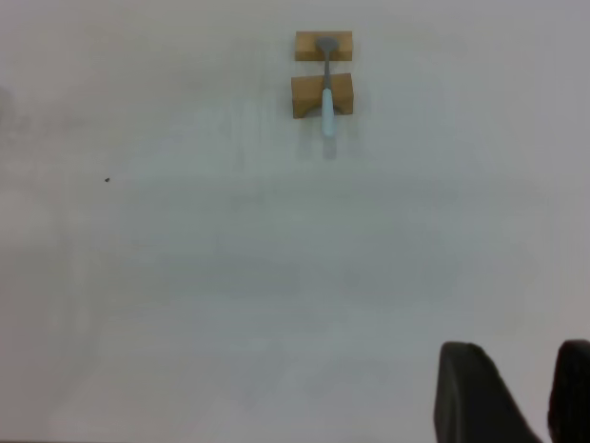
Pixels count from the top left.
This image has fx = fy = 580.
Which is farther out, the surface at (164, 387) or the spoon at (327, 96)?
The spoon at (327, 96) is further.
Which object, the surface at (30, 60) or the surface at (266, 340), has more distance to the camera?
Farther: the surface at (30, 60)
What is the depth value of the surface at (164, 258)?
The surface at (164, 258) sits about 51.7 cm away.
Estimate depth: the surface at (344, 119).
Its depth is about 59.2 cm.
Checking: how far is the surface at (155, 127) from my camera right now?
Its depth is about 59.1 cm.
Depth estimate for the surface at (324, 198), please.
The surface at (324, 198) sits about 54.6 cm away.
